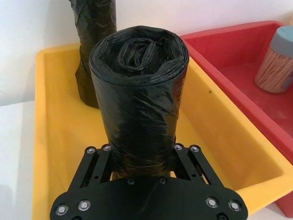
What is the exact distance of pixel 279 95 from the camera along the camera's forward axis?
0.335 m

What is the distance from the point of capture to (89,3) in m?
0.201

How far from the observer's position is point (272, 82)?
12.84 inches

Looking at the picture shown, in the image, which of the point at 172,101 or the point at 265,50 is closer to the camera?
the point at 172,101

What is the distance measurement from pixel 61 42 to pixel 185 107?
7.16 inches

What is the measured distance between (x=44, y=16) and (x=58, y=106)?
11.1 cm

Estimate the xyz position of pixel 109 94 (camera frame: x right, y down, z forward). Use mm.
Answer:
(-16, -7, 95)

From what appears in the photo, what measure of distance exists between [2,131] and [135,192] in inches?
9.05

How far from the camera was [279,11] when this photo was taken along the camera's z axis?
14.37 inches

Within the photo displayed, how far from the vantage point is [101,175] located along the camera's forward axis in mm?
126

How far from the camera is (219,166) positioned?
239 mm

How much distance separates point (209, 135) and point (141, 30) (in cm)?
16.7

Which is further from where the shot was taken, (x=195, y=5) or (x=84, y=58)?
(x=195, y=5)

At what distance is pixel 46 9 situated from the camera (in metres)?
0.242

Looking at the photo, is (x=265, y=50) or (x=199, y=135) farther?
(x=265, y=50)

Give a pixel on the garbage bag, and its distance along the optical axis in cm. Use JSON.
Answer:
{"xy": [140, 87], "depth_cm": 8.8}

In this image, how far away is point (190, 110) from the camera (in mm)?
279

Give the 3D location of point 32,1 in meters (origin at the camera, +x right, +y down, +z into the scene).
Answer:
(-0.126, -0.120, 0.233)
